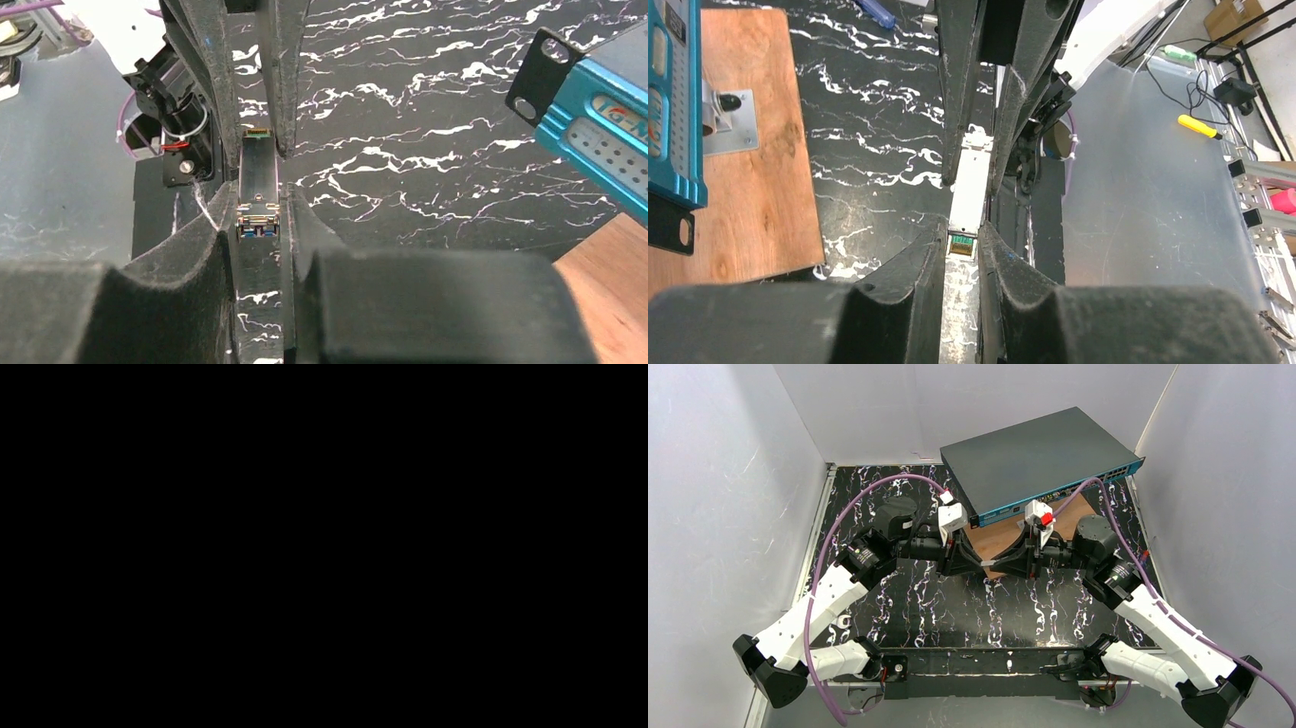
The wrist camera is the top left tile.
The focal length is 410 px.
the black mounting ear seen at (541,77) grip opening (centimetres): 1.8
